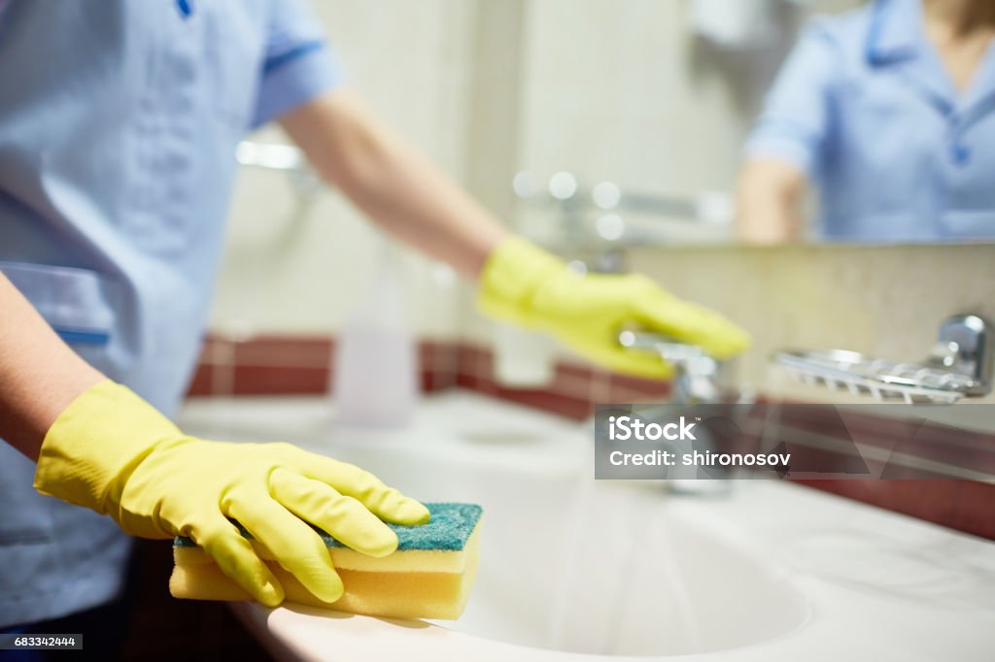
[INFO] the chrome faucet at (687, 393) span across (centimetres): 5.9
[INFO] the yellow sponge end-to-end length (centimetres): 16.2
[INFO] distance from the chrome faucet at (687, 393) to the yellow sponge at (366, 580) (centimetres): 38.9
